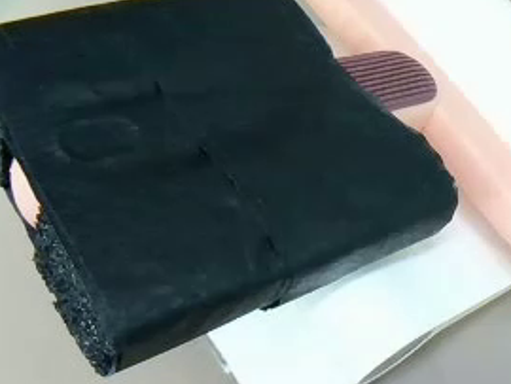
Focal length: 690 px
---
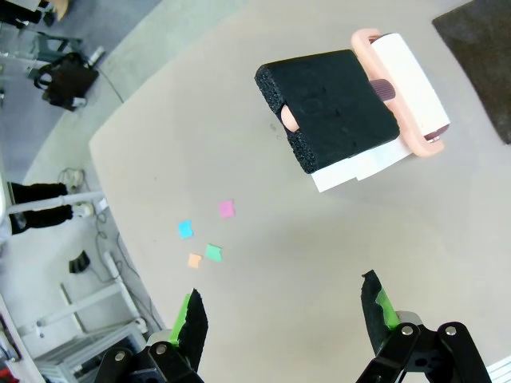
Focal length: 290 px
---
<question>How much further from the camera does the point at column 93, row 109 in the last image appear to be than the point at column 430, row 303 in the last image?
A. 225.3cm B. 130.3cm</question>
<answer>B</answer>
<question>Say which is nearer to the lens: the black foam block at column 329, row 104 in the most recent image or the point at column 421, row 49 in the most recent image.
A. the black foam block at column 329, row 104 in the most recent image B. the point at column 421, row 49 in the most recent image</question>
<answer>A</answer>
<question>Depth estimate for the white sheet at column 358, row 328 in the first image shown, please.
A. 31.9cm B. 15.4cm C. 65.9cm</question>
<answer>B</answer>
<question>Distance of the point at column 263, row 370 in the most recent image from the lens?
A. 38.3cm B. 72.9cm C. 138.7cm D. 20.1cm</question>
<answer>A</answer>
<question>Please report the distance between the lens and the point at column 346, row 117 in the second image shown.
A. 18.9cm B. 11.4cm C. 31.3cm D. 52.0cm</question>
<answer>A</answer>
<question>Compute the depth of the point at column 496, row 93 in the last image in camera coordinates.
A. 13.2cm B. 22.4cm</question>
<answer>B</answer>
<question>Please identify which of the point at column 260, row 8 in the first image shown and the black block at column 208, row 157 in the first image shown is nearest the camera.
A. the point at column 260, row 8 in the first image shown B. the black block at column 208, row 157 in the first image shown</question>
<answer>B</answer>
